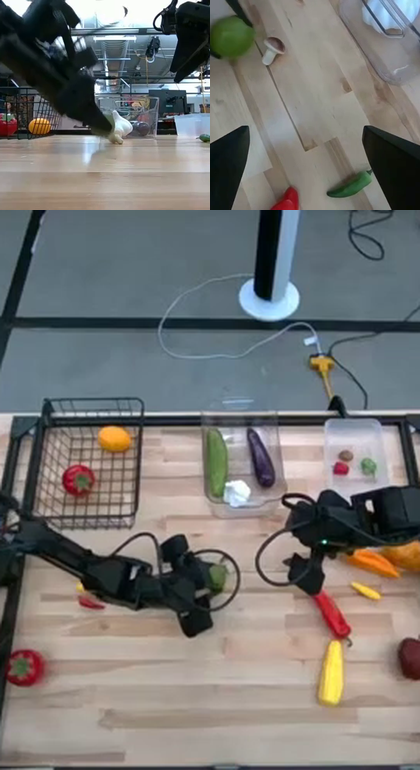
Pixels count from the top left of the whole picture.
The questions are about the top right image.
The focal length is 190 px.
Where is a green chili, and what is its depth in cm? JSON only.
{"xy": [351, 184], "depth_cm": 21.2}
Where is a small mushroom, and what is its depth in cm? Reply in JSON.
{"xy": [272, 48], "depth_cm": 23.4}
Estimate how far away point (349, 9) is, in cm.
26.1
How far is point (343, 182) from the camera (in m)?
0.222
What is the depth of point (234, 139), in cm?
8.6
